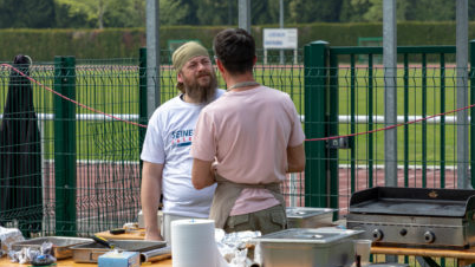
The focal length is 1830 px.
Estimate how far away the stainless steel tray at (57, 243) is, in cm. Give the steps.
Edge pixels: (16, 243), (92, 243)
Actual span ~ 37.4 cm
Span in pixels = 92 - 16 = 76 px
Depth = focal length * actual span / span in pixels = 1830 * 37.4 / 76 = 900.6 cm
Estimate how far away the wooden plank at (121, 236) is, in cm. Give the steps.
Edge pixels: (95, 235), (144, 234)
Actual span ~ 29.8 cm
Span in pixels = sqrt((144 - 95)**2 + (235 - 234)**2) = 49 px
Depth = focal length * actual span / span in pixels = 1830 * 29.8 / 49 = 1112.9 cm
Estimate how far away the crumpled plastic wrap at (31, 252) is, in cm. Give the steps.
Edge pixels: (8, 256), (53, 248)
Actual span ~ 21.8 cm
Span in pixels = sqrt((53 - 8)**2 + (256 - 248)**2) = 46 px
Depth = focal length * actual span / span in pixels = 1830 * 21.8 / 46 = 867.3 cm
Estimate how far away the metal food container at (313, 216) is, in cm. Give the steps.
Edge pixels: (286, 217), (333, 217)
Actual span ~ 26.0 cm
Span in pixels = 333 - 286 = 47 px
Depth = focal length * actual span / span in pixels = 1830 * 26.0 / 47 = 1012.3 cm
